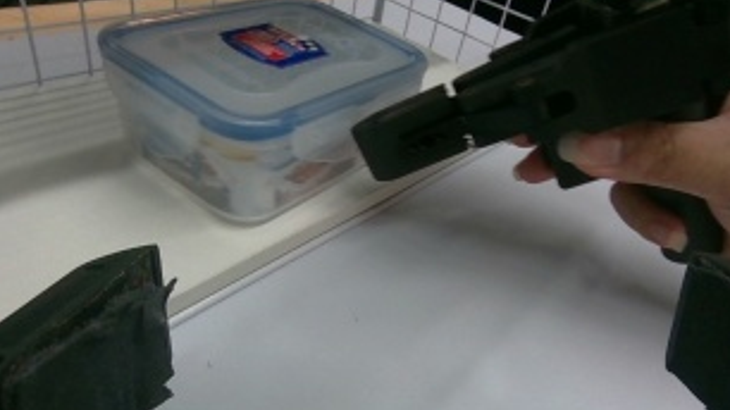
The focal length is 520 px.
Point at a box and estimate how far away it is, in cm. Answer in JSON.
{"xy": [249, 79], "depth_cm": 19.5}
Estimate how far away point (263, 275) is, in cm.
20.9
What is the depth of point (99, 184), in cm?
20.9
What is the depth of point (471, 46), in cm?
44.2
